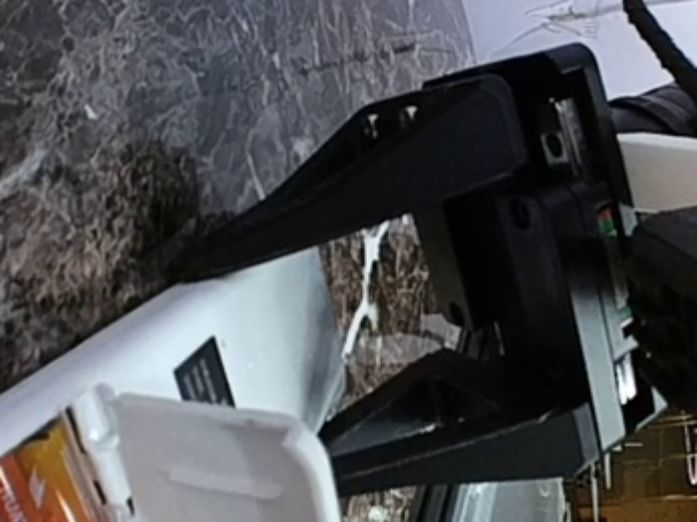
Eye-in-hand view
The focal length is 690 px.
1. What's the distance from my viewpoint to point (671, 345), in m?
0.110 m
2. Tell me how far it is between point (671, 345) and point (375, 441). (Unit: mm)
92 mm
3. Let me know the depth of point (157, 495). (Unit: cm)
10.0 cm
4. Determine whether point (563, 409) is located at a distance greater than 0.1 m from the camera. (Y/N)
Y
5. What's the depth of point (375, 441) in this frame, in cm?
18.1 cm
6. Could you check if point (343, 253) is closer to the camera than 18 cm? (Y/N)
N
